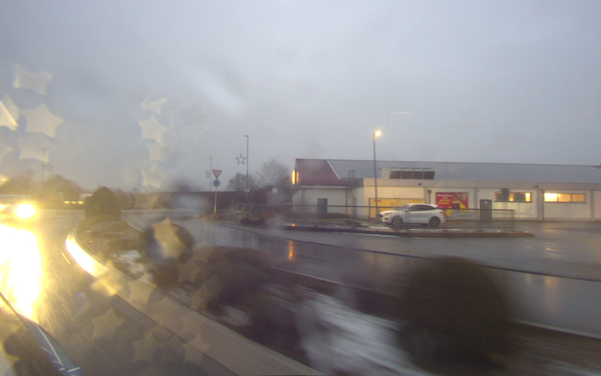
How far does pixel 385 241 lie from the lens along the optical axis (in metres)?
12.1

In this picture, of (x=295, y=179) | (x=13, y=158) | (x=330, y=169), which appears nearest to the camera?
(x=13, y=158)

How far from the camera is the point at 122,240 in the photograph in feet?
31.1

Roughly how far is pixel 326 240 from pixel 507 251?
231 inches

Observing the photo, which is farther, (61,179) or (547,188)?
(61,179)

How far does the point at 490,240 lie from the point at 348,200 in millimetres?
24733

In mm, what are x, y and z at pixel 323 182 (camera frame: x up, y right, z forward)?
(509, 3253, 37281)

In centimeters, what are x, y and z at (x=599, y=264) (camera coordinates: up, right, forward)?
(-184, 739, 759)

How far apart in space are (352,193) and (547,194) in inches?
787

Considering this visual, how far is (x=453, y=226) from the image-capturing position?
14.3m

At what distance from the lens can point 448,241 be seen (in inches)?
566

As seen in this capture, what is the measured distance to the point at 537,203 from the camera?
32.4m

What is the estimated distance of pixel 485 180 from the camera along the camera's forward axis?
1271 inches

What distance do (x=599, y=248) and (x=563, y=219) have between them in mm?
27956

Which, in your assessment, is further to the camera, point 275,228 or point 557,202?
point 557,202

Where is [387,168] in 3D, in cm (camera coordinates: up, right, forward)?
(185, 962, 3287)

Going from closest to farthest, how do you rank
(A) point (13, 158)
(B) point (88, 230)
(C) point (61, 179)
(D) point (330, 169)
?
(B) point (88, 230)
(A) point (13, 158)
(D) point (330, 169)
(C) point (61, 179)

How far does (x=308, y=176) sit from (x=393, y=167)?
1106cm

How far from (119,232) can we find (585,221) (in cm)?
4161

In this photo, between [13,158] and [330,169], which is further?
[330,169]

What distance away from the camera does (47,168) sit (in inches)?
1766

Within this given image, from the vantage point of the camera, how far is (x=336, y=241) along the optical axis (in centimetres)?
1184

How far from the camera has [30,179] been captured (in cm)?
6042
